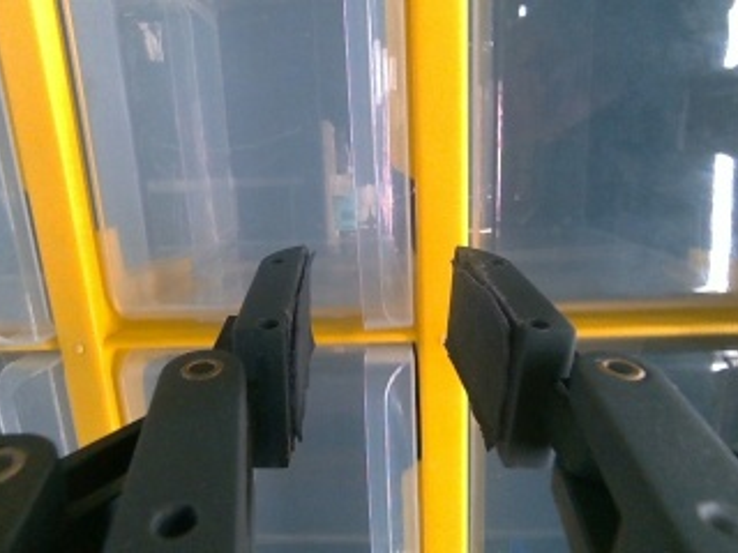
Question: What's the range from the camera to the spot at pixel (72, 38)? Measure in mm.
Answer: about 119 millimetres

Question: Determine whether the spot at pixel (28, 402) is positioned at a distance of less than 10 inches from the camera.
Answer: yes

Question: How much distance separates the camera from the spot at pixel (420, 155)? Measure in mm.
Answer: about 115 millimetres

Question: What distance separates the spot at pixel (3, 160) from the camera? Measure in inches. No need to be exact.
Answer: about 4 inches

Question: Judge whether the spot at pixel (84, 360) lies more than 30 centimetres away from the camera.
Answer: no

